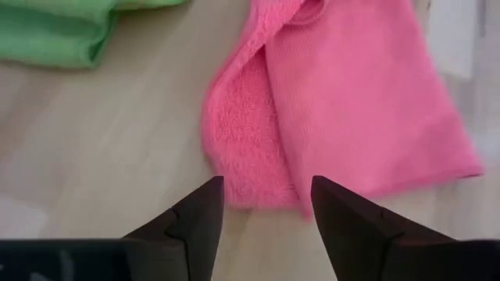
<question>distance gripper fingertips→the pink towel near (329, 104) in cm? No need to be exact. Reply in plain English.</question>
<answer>Distance from the fingertips to the pink towel near (329, 104): 8 centimetres.</answer>
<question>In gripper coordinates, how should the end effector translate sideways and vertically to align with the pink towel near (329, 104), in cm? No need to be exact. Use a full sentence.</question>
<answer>Move 4 centimetres right and 2 centimetres up.</answer>
